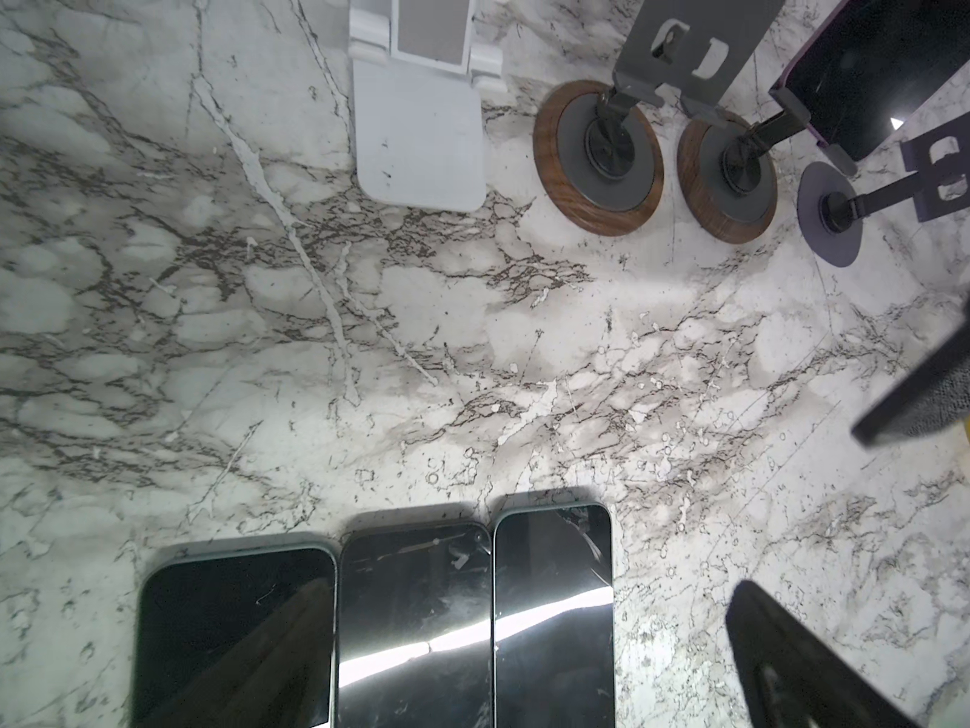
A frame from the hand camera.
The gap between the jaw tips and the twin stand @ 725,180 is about 30 cm.
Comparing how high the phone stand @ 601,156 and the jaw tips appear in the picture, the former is higher.
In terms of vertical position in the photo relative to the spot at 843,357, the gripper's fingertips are further down.
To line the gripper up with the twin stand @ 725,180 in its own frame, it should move 14 cm right and 7 cm up.
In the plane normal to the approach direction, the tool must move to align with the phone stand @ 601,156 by 5 cm right and 9 cm up.
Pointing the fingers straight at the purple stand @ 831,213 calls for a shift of 26 cm right and 5 cm up.
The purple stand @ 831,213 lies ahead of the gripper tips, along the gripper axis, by 29 cm.
